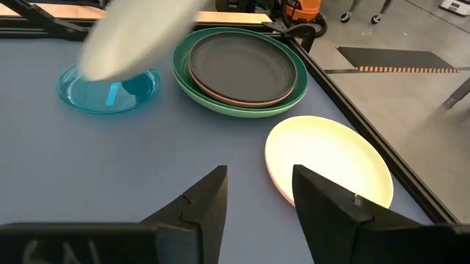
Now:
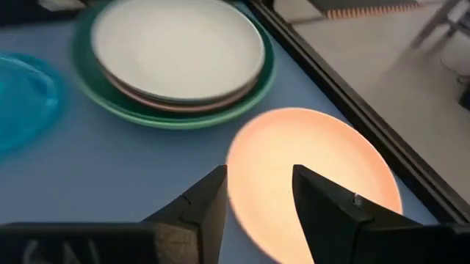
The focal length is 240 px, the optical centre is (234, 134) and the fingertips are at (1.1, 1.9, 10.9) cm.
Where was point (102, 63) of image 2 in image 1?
[190, 67]
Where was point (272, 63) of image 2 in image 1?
[305, 86]
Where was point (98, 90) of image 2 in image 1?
[184, 82]
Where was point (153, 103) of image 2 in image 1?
[216, 94]
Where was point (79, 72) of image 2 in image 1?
[175, 70]
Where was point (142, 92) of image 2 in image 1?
[211, 86]
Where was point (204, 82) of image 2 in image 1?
[252, 90]
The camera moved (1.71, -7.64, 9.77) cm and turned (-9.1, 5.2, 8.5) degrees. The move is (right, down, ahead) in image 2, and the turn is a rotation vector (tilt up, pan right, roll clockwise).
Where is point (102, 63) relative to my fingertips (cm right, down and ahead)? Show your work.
Match in image 1: (190, 67)
Lens distortion: small
Without the rotation = (190, 67) rotated by (9.1, -5.2, -8.5) degrees = (150, 31)
Shift in x = 150 - 102 = 48 px
Pixels from centre = 150 - 234 = -84 px
Depth = (focal length * move right - pixels from centre * move ahead) / shift = (240 * 1.71 - (-84) * 9.77) / 48 = (410.4 - (-820.68)) / 48 = 1231.08 / 48 = 25.6 cm
Right of the camera ~ -14.3 cm
Down from the camera ~ -7.6 cm
From the fingertips = (right, down, depth) - fingertips = (-14.3, -7.6, 25.6) - (1.1, 1.9, 10.9) = (-15.4, -9.5, 14.7) cm
Between the fingers? no
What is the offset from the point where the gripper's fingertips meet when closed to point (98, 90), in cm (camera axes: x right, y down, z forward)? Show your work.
Match in image 1: (184, 82)
Lens distortion: small
Without the rotation = (184, 82) rotated by (9.1, -5.2, -8.5) degrees = (147, 49)
Shift in x = 147 - 98 = 49 px
Pixels from centre = 147 - 234 = -87 px
Depth = (focal length * move right - pixels from centre * move ahead) / shift = (240 * 1.71 - (-87) * 9.77) / 49 = (410.4 - (-849.99)) / 49 = 1260.39 / 49 = 25.7 cm
Right of the camera ~ -14.8 cm
Down from the camera ~ -4.7 cm
From the fingertips = (right, down, depth) - fingertips = (-14.8, -4.7, 25.7) - (1.1, 1.9, 10.9) = (-15.9, -6.6, 14.8) cm
Between the fingers? no
